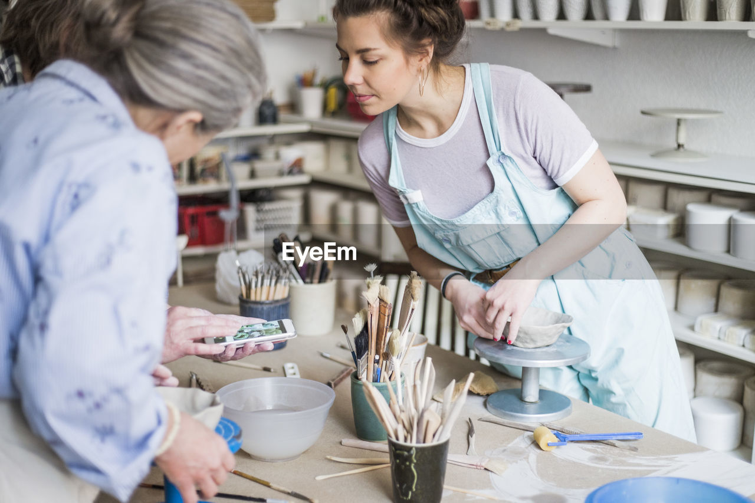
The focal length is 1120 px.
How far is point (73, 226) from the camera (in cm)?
126.3
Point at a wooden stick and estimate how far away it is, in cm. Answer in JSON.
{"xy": [273, 486], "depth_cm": 161.4}
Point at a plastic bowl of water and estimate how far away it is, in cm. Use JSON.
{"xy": [663, 492], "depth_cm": 150.8}
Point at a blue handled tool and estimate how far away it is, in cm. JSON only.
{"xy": [594, 436], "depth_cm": 173.6}
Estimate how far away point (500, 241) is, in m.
2.114
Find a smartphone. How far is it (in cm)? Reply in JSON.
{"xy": [258, 334], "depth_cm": 176.8}
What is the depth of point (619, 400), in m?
2.027
